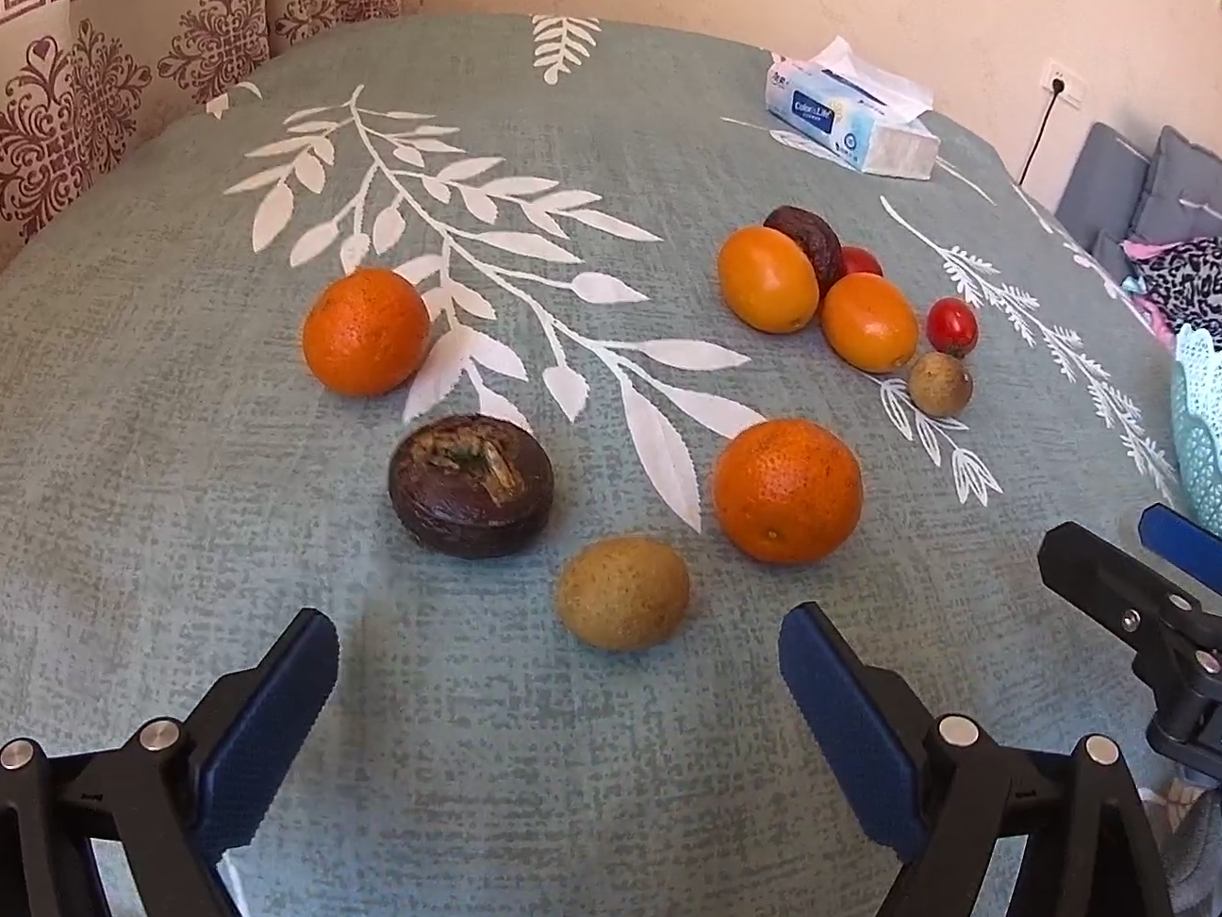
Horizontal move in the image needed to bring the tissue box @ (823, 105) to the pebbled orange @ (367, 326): left.
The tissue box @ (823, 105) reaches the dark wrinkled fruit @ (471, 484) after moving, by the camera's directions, 8.5 in to the left, 10.3 in down and 8.4 in back.
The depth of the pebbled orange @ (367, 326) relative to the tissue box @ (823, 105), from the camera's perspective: closer.
